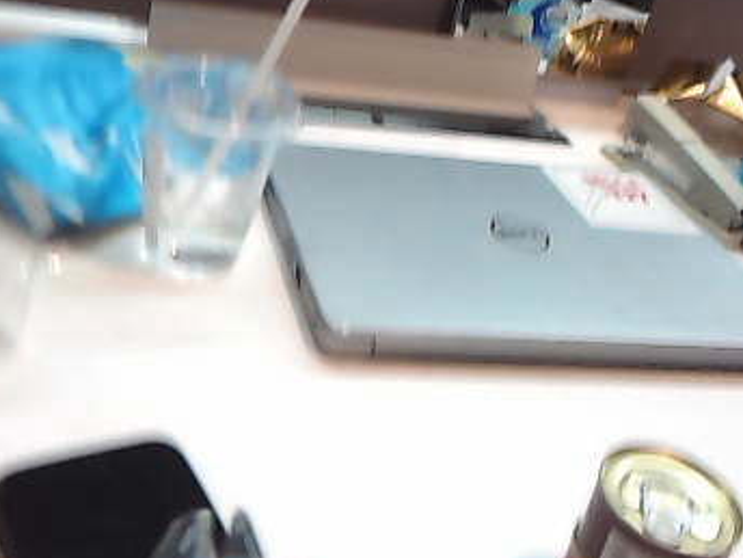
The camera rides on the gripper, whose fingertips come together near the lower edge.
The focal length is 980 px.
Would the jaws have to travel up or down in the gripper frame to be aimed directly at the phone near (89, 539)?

down

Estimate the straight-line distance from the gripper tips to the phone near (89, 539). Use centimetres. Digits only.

30.9

